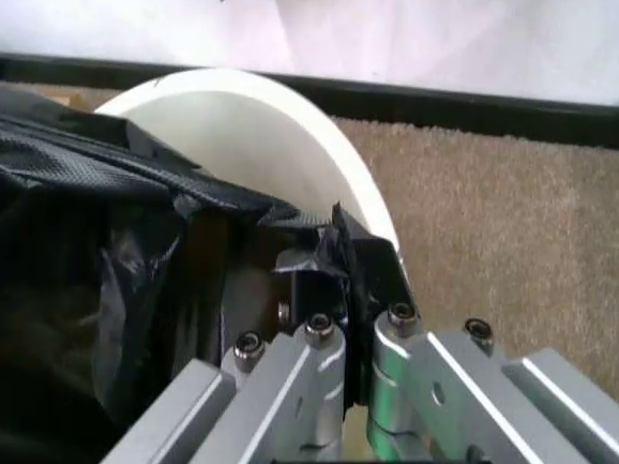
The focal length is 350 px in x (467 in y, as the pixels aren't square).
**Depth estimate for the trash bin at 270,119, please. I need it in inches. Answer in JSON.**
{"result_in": 8.7}

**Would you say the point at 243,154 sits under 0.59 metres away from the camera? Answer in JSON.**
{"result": true}

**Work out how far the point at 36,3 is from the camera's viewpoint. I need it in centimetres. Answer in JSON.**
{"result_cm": 52.4}

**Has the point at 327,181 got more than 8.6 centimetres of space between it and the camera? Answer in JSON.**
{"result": true}

